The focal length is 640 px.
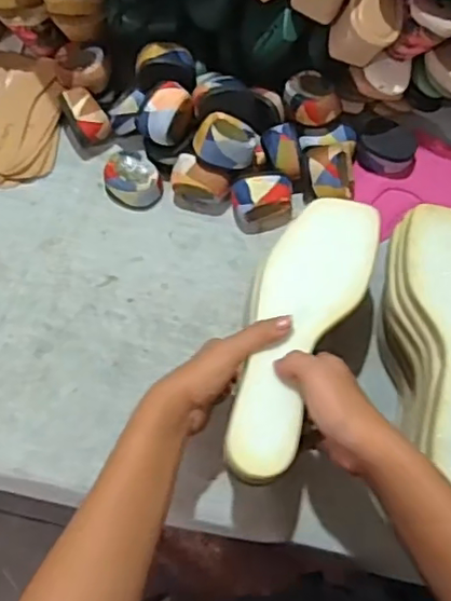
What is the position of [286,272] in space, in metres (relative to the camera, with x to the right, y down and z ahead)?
(0.050, -0.024, 0.510)

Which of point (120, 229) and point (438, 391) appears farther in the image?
point (120, 229)

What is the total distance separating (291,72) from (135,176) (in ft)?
0.65

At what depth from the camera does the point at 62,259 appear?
0.66 meters

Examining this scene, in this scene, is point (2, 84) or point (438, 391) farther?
point (2, 84)

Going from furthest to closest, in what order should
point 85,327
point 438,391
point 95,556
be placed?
point 85,327 > point 438,391 > point 95,556

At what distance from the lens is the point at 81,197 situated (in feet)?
2.25

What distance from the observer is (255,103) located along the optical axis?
0.66m

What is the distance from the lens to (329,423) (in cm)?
43.4

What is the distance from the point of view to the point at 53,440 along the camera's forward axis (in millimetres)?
592

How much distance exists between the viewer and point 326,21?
0.58 meters

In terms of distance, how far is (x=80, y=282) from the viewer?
649mm

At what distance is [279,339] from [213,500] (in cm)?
16.6

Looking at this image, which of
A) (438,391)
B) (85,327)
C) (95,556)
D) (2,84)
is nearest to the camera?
(95,556)

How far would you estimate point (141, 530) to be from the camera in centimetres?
41.3

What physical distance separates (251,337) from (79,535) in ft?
0.59

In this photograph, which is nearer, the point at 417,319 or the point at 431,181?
the point at 417,319

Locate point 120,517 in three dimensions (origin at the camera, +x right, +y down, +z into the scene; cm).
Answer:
(-6.3, 13.0, 40.7)

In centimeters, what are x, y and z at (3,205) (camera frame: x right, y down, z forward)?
(-23.4, -10.3, 68.3)

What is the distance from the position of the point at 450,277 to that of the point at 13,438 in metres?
0.40

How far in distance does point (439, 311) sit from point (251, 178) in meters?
0.24

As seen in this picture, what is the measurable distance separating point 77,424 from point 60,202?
23.6 cm

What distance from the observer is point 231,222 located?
0.68 m
